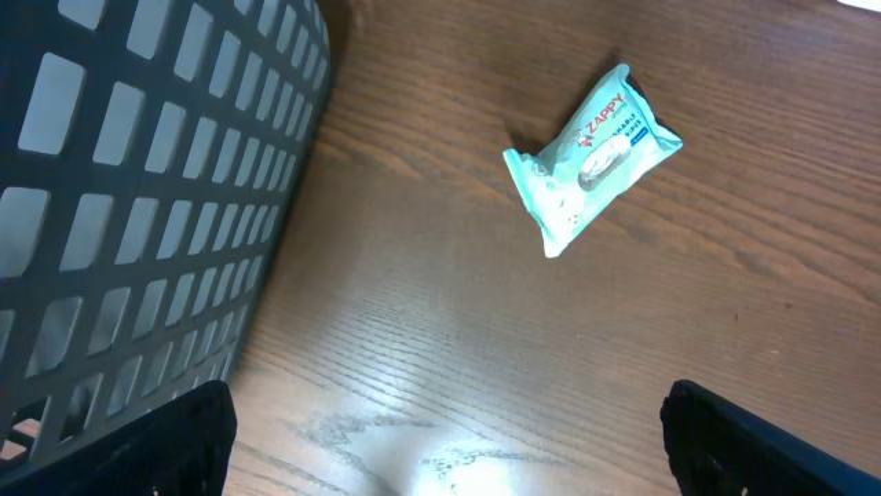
**Fingertips to the packet, what's the distance in mm?**
Approx. 254 mm

**Fingertips to the grey basket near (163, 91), what's the distance in mm?**
Approx. 148 mm

